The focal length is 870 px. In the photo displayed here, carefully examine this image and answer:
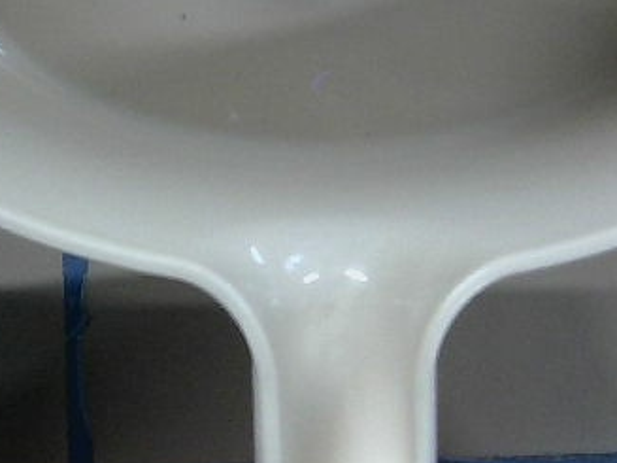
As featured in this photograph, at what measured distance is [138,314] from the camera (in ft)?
1.142

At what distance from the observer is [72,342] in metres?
0.348

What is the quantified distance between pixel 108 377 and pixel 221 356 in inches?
1.81

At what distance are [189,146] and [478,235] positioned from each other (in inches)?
2.54

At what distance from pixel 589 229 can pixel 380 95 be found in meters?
0.060

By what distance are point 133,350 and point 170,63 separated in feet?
0.627

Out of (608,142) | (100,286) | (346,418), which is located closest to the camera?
(346,418)

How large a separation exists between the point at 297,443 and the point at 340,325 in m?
0.019

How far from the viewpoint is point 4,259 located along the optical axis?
34.7cm

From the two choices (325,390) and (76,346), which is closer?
(325,390)

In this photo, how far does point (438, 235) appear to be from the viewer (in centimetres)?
14.5

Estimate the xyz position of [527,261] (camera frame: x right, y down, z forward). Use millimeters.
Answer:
(34, 5, 136)

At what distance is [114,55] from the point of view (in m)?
0.181

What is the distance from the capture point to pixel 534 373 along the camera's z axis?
1.148 ft

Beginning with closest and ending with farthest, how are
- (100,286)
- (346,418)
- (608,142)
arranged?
1. (346,418)
2. (608,142)
3. (100,286)

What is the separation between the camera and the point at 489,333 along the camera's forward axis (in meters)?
0.349

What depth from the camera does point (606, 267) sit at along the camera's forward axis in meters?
0.349

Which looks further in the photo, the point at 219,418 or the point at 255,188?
the point at 219,418

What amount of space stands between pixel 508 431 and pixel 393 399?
23.2cm

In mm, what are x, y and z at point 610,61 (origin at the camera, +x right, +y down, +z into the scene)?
(61, -35, 178)

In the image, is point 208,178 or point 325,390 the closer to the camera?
point 325,390

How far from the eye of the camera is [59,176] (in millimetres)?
153

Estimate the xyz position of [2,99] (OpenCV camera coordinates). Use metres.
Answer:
(-0.060, -0.026, 0.169)
